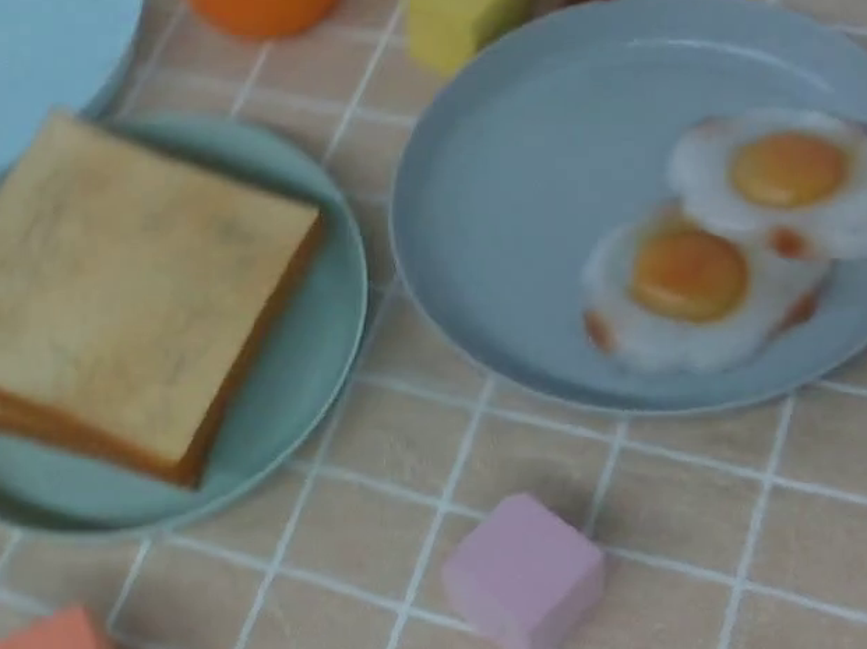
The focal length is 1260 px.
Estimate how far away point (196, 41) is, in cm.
55.9
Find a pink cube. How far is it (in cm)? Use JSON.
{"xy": [524, 575], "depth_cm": 37.8}
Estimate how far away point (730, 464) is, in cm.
41.8
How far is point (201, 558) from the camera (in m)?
0.443
